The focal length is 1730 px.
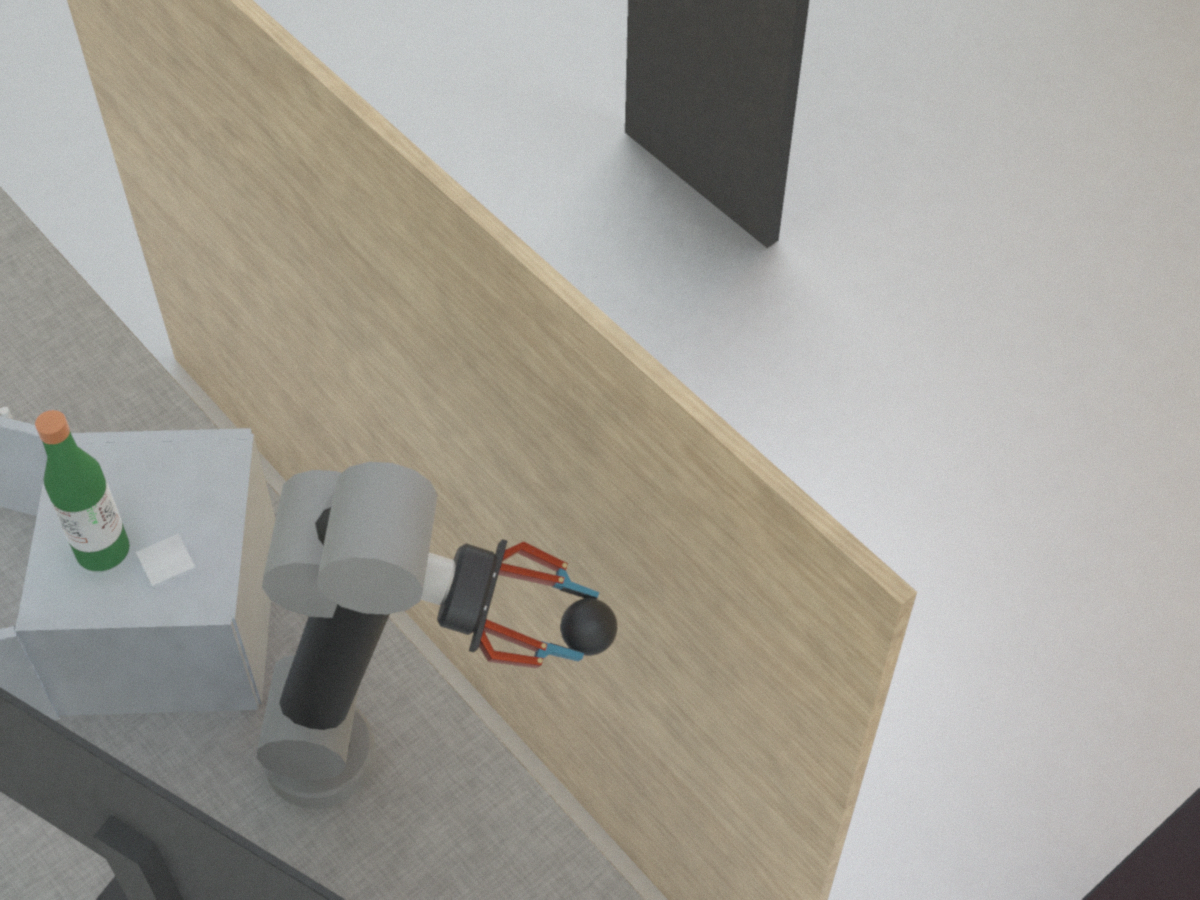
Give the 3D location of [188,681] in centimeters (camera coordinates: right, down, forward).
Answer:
(-46.5, 26.1, 195.5)

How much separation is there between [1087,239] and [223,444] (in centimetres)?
191.7

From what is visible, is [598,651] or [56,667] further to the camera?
[56,667]

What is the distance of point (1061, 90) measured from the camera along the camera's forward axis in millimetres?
3540

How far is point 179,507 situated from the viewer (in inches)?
76.78

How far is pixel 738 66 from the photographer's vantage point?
302.6 centimetres

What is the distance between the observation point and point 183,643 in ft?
6.193

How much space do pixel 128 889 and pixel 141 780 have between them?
26.6 centimetres

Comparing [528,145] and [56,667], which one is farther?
[528,145]

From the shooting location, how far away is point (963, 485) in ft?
9.681

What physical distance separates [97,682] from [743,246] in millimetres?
1697

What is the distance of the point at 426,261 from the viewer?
6.332 feet

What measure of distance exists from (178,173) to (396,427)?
1.703 feet

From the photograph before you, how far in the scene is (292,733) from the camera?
1.833 metres

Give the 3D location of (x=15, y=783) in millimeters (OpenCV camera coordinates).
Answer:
(-598, 341, 1771)

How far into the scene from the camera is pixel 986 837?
257.0cm

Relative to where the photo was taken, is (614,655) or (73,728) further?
(614,655)
